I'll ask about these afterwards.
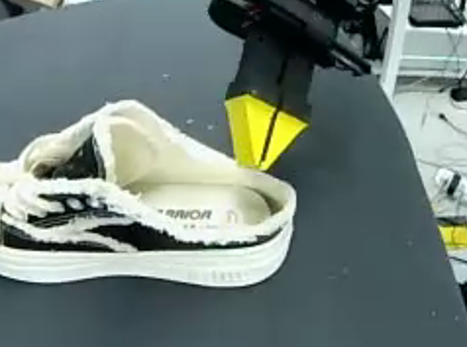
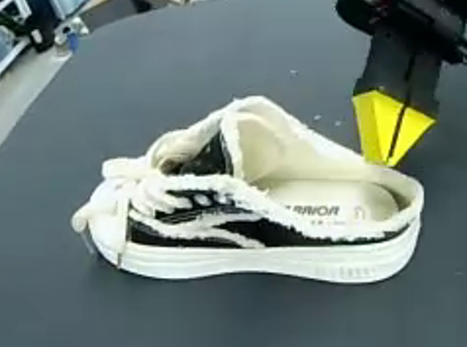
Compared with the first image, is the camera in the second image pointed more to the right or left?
left
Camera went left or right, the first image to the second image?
left
